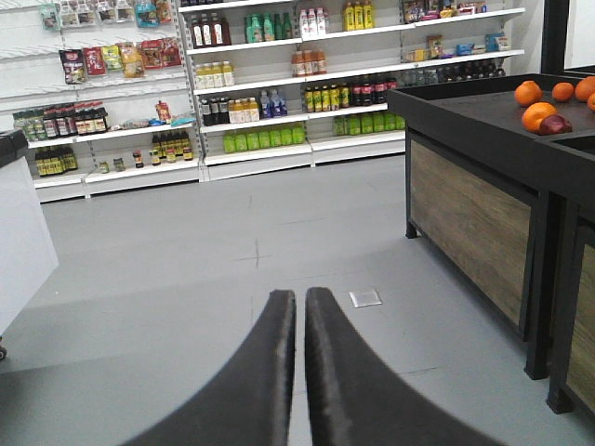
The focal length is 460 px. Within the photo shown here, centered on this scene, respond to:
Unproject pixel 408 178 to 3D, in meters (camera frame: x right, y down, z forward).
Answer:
(0.555, -0.146, 2.265)

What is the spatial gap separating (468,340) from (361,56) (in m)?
3.03

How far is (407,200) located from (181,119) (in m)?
2.28

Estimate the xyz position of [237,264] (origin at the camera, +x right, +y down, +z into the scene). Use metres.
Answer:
(-0.295, 0.284, 2.347)

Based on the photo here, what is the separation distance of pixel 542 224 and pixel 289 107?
310.5 centimetres

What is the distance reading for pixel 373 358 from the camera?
0.272 ft

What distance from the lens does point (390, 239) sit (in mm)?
2409

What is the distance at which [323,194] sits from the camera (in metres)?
3.21

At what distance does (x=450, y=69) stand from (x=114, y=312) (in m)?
3.28

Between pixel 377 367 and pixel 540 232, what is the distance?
1.30 meters

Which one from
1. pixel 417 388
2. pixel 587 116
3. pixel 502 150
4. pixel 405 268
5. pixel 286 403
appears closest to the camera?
pixel 286 403

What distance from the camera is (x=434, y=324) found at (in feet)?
5.54

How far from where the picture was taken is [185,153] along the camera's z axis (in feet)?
12.67

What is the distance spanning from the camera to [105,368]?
167.0 centimetres

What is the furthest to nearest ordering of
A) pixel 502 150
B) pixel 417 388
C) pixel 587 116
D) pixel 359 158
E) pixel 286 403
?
pixel 359 158 > pixel 587 116 > pixel 417 388 > pixel 502 150 > pixel 286 403

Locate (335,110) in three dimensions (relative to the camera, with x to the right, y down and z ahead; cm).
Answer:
(33.5, -83.3, 388.7)

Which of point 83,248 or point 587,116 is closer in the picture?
point 587,116

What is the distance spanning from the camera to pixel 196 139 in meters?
4.03

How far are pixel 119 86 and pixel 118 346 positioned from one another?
106.89 inches

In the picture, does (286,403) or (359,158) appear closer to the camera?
(286,403)

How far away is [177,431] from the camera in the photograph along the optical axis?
61 mm

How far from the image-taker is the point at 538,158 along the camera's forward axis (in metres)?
1.09

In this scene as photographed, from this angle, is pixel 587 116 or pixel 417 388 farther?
pixel 587 116
